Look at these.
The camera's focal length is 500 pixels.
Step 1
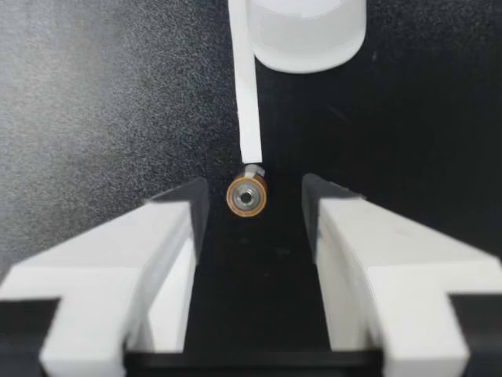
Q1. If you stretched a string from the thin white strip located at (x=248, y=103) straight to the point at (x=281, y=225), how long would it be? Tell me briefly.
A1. Estimated: 5.5 cm.

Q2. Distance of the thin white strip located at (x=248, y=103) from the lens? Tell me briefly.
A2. About 21.3 cm.

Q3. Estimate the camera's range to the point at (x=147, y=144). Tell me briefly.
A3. Looks like 21.8 cm.

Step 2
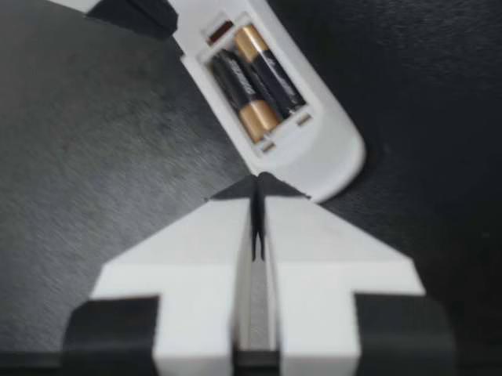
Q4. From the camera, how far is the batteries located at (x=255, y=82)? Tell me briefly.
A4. 22.7 cm, roughly.

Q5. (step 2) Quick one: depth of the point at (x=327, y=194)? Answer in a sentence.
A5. Its depth is about 21.9 cm.

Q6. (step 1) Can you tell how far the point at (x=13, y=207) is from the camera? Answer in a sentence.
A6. The depth is 22.4 cm.

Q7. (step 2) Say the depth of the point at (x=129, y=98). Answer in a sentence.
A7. It's roughly 28.5 cm from the lens.

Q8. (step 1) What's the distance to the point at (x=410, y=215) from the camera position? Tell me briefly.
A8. 21.6 cm from the camera.

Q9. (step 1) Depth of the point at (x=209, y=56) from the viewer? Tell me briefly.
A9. Maybe 21.2 cm.

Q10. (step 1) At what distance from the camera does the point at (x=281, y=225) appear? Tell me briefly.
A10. Estimated at 21.9 cm.

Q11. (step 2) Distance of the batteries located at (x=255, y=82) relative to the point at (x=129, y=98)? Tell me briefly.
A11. Around 9.2 cm.

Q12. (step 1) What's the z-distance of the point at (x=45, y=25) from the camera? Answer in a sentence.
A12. Its depth is about 21.3 cm.

